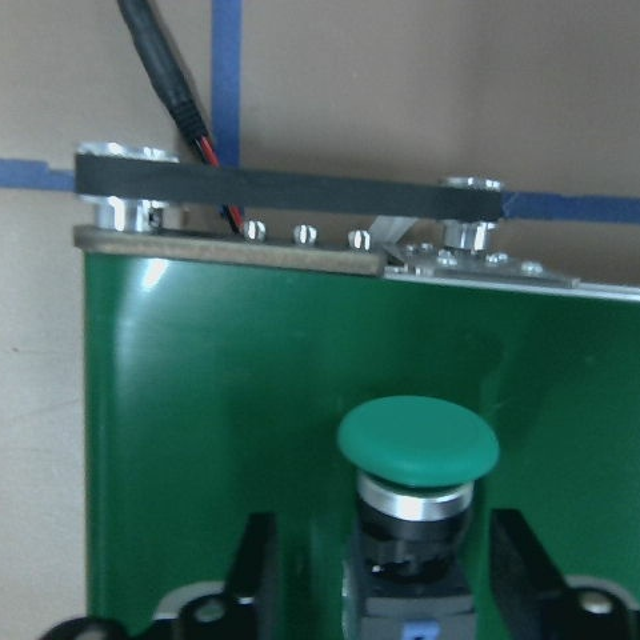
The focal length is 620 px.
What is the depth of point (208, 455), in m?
0.176
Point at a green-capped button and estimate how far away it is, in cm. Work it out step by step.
Position in the image: (416, 446)
Edge pixels: (338, 442), (498, 442)
Apparent size = 498 - 338 = 160 px
Physical size: about 4.0 cm
Distance = focal length * physical size / apparent size = 620 * 4.0 / 160 = 15.5 cm
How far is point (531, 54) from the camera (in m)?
0.233
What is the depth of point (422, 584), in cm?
14.8
